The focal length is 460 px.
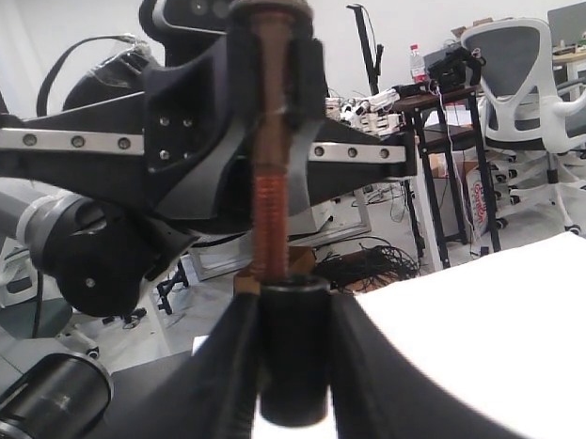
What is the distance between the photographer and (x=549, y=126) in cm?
207.0

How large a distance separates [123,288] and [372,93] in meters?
1.89

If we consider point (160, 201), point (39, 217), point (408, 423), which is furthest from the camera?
point (39, 217)

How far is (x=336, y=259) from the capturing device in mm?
2125

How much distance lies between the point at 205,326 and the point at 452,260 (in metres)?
1.23

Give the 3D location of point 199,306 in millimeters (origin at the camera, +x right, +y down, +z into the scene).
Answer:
(-504, 472, 2522)

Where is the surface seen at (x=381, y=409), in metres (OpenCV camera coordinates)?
(0.013, 0.028, 0.070)

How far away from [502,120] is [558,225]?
1.997 feet

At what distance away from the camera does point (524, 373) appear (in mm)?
462

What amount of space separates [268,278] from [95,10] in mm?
4531

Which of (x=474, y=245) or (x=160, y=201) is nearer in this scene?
(x=160, y=201)

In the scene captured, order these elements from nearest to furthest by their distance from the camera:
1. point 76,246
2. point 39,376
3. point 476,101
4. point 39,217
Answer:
point 76,246, point 39,217, point 39,376, point 476,101

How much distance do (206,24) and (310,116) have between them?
0.422 feet

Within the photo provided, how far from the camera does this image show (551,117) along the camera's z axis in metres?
2.05

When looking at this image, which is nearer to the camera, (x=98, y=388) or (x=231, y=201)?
(x=231, y=201)

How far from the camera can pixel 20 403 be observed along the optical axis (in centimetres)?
34.8

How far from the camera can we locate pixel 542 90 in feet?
6.69

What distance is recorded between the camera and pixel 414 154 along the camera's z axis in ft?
0.69

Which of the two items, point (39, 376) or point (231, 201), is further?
point (39, 376)

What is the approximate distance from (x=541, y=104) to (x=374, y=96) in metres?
0.80

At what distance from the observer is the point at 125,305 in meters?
0.27

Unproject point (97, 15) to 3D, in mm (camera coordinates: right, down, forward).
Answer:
(-1677, -1751, 3916)

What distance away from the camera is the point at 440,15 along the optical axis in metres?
3.83
